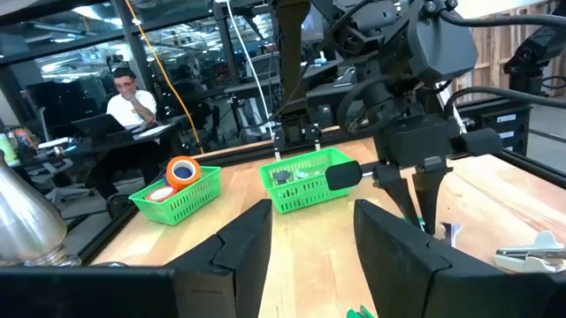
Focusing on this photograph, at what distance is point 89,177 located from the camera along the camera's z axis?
240.6cm

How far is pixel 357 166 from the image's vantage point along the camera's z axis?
313 mm

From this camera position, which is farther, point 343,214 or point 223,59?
point 223,59

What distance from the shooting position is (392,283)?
0.245ft

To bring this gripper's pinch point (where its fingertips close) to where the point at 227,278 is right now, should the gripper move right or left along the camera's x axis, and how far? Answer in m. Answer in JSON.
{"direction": "left", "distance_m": 0.021}

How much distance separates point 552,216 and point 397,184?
0.715ft

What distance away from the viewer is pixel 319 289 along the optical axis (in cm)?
32.0

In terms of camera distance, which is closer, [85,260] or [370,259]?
[370,259]

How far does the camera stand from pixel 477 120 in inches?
28.58

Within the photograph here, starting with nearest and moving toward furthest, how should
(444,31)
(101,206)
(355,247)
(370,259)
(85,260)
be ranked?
(370,259), (444,31), (355,247), (85,260), (101,206)

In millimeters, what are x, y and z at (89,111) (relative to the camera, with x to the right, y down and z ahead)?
(-2182, -561, 3161)

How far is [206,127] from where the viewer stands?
10.122 feet

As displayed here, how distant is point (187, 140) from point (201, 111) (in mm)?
490

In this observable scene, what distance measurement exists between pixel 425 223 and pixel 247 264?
312 mm

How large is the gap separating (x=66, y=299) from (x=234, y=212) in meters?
0.51

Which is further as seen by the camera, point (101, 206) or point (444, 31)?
point (101, 206)

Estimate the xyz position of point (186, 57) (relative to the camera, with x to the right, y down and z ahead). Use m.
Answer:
(-1.049, -1.101, 3.009)

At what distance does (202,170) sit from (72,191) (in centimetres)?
345.6

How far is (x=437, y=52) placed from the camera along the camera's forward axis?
0.23 meters

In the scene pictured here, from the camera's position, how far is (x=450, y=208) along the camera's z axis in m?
0.41

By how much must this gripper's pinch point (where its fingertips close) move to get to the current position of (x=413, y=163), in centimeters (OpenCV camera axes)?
(11.5, -1.7, 17.0)

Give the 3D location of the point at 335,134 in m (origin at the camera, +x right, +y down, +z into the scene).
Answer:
(0.139, -0.076, 0.798)

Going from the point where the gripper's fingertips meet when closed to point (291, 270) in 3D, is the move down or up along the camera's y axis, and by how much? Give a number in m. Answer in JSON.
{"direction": "down", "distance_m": 0.117}

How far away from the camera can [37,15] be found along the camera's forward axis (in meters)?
2.75

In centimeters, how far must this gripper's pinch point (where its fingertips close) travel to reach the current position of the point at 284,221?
37.2

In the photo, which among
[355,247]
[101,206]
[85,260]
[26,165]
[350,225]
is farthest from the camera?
[101,206]

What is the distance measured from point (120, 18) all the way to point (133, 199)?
3.15 metres
